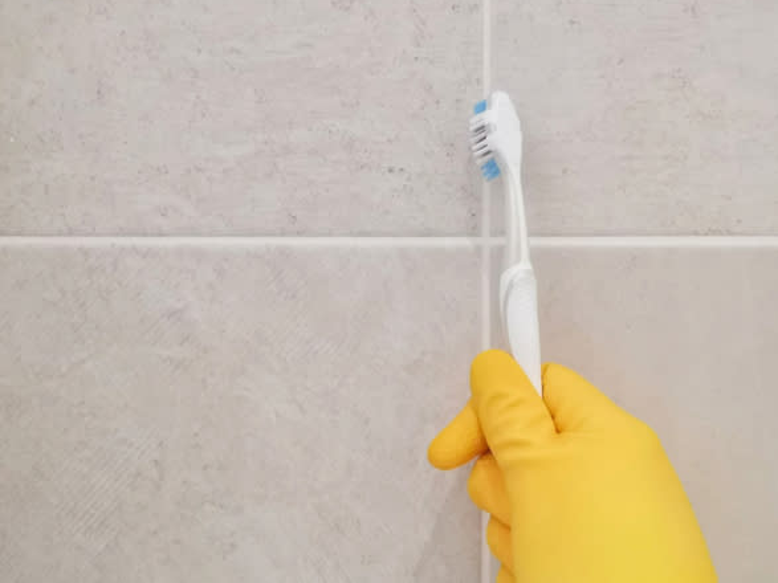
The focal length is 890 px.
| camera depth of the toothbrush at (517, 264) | 0.334 meters |
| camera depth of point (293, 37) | 0.355 meters |
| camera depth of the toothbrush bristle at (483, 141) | 0.338 meters |
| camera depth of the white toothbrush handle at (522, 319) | 0.332 meters |
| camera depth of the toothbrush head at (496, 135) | 0.333 meters |
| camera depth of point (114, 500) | 0.361 meters |
